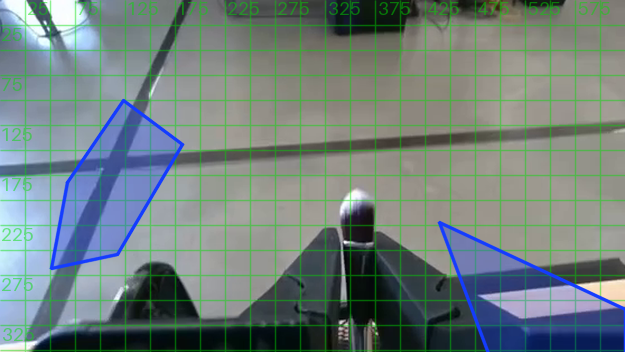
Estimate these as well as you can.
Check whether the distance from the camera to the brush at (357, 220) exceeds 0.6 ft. No.
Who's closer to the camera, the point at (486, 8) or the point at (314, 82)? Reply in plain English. The point at (314, 82) is nearer.
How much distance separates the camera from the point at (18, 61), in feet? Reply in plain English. I'd say 7.0 ft.
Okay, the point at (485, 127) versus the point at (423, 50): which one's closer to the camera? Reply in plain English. Looks like the point at (485, 127).
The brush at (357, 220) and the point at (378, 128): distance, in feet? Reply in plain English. I get 5.1 ft.
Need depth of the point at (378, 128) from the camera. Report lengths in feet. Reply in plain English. Approximately 5.3 ft.
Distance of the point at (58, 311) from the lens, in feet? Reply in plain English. Somewhere near 3.5 ft.
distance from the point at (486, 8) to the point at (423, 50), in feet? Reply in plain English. approx 2.6 ft
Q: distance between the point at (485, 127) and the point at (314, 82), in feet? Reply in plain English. The distance is about 2.8 ft.
